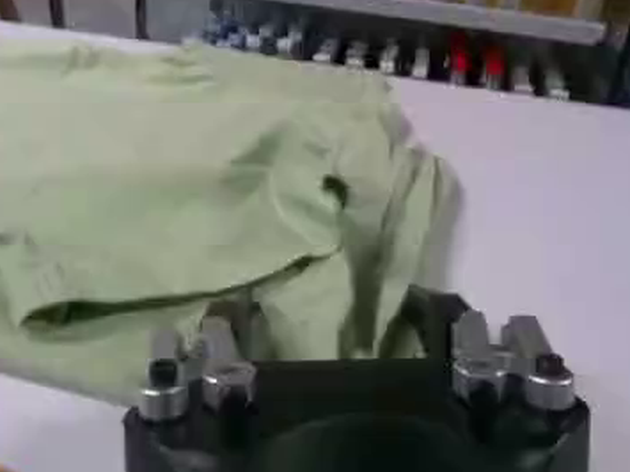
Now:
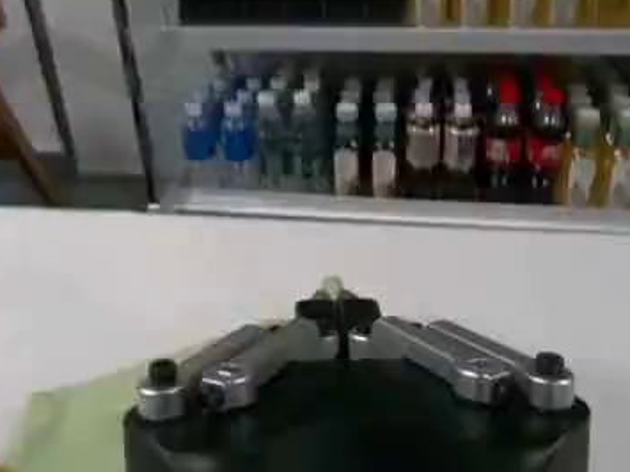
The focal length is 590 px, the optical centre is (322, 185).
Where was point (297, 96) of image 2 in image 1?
[280, 42]
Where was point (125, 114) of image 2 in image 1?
hidden
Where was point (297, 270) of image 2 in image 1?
[255, 76]
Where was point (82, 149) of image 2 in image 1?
hidden
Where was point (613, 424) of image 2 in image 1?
[420, 145]
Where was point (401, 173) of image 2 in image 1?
hidden
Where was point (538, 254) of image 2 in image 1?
[412, 89]
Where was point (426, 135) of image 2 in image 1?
hidden
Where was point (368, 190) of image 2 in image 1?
hidden
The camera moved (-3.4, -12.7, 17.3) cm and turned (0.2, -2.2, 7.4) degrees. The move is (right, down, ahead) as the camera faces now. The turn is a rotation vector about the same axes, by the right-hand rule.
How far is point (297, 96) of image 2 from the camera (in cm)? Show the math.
Match in image 1: (280, 42)
Lens distortion: small
Without the rotation = (280, 42) rotated by (-0.2, 2.2, -7.4) degrees = (285, 50)
Shift in y = 50 - 96 = -46 px
Pixels from centre = 50 - 185 = -135 px
Depth = (focal length * move down - pixels from centre * move ahead) / shift = (590 * (-12.7) - (-135) * 17.3) / (-46) = (-7493 - (-2335.5)) / (-46) = -5157.5 / (-46) = 112.1 cm
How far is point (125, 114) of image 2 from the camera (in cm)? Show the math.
Match in image 1: hidden, so can't triangulate
Estimated depth ≈ 184.8 cm
